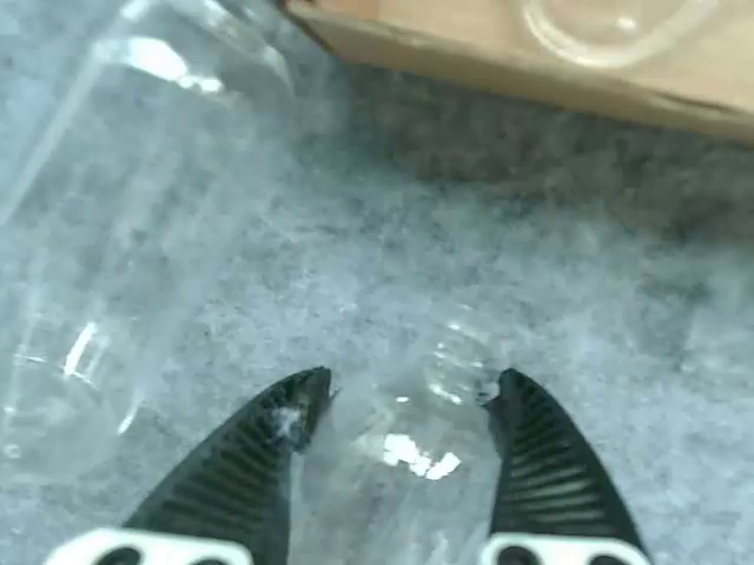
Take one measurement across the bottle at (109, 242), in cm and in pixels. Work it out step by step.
Physical size ≈ 5.4 cm
Edges: (13, 184), (202, 299)
Size in the image = sqrt((202 - 13)^2 + (299 - 184)^2) = 221 px
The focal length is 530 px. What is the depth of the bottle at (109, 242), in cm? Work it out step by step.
Depth = focal length * physical size / size in the image = 530 * 5.4 / 221 = 13.0 cm
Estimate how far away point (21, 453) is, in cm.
14.6
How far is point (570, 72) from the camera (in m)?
0.078
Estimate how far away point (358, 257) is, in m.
0.120
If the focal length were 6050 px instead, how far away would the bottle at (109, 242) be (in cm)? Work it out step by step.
Depth = focal length * physical size / size in the image = 6050 * 5.4 / 221 = 147.8 cm
